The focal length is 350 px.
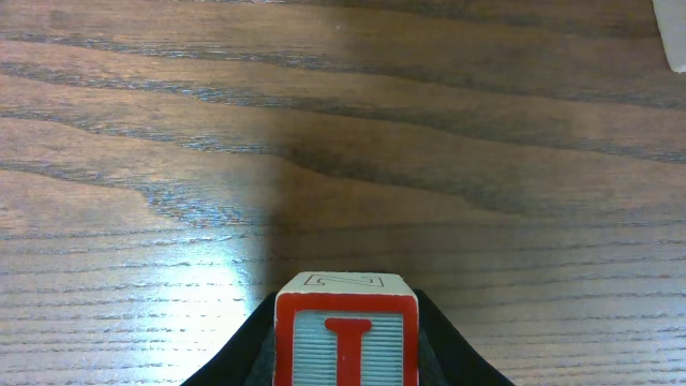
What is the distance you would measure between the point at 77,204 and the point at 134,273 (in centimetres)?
2.5

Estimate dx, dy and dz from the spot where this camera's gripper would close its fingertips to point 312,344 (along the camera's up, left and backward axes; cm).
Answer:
(0.3, 0.5, 2.3)

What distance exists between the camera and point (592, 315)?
0.349ft

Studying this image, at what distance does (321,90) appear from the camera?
96mm

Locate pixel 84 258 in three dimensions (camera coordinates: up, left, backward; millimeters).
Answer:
(-20, 74, -100)

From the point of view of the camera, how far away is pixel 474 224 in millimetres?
102

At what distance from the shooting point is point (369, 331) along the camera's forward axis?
0.072 meters

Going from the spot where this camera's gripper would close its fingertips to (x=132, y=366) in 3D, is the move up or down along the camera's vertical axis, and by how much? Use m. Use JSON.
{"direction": "down", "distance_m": 0.018}

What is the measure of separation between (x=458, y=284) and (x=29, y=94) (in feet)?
0.433

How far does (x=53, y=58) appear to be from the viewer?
0.305 ft

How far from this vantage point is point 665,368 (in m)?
0.109

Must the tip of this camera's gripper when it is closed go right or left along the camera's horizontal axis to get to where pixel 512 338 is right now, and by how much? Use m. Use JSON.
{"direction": "right", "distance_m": 0.054}

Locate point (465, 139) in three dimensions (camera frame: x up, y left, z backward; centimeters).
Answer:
(1.5, -3.6, -9.9)

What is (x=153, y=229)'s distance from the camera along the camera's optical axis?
0.327 feet

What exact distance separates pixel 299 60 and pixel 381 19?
2.5 centimetres

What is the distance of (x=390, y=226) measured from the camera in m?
0.101

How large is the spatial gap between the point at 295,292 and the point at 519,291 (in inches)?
2.81

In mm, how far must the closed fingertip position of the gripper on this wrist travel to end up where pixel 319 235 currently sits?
24

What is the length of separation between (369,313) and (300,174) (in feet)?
0.143

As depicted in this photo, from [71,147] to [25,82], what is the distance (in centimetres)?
2.1

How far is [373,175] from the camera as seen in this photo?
0.099 meters

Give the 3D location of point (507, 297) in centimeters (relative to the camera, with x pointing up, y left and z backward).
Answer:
(-3.2, -5.1, -10.5)
